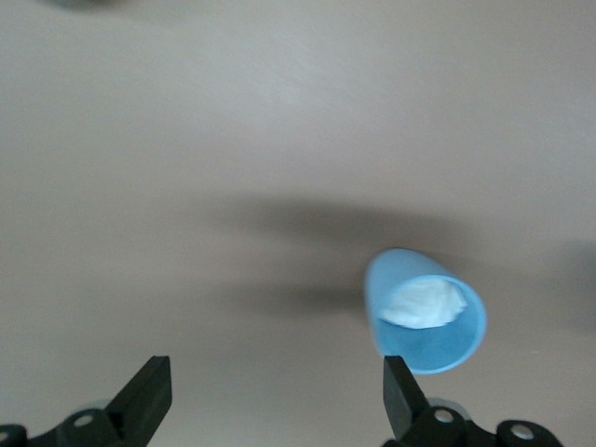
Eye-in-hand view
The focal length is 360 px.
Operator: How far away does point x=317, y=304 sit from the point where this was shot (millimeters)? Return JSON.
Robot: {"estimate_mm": 364}
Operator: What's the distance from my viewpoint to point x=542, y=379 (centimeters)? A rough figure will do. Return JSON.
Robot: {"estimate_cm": 38}
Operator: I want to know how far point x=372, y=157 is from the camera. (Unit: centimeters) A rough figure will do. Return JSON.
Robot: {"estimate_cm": 33}
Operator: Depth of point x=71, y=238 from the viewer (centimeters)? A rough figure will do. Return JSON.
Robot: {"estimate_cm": 35}
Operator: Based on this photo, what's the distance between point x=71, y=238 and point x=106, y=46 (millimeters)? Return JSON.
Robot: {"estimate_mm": 182}
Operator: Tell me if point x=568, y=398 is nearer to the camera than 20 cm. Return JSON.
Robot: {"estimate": false}
